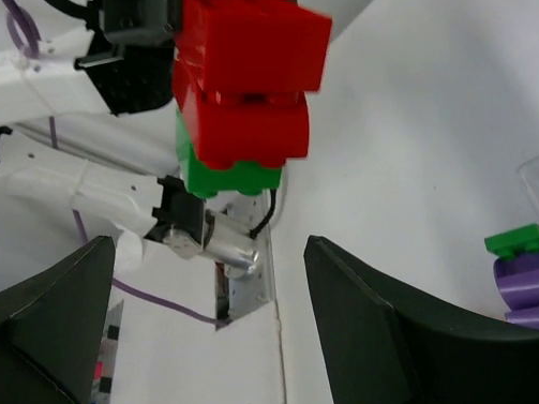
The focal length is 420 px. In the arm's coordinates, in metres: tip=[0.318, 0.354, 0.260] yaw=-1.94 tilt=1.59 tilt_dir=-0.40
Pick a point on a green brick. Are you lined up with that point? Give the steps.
Green brick: at (527, 239)
Where the gripper would land, going straight down: right of the picture
Offset right in the picture: about 0.040 m (measured parallel to the ground, though from here the point appears left of the landing spot)
Offset up in the picture: about 0.060 m
Picture right, in the arm's axes = (cos(yaw), sin(yaw)) = (cos(-1.94), sin(-1.94)) = (-0.361, -0.933)
Picture up, in the arm's axes = (-sin(yaw), cos(yaw)) = (0.933, -0.361)
Move = offset right * picture right + offset up * picture up = 0.040 * (-0.361, -0.933) + 0.060 * (0.933, -0.361) = (0.042, -0.059) m
Target = tip + move = (0.318, 0.354) + (0.042, -0.059) = (0.360, 0.295) m
Length of the move = sqrt(0.042^2 + (-0.059)^2) = 0.072 m
Lined up (within 0.02 m)? 0.072 >= 0.02, so no
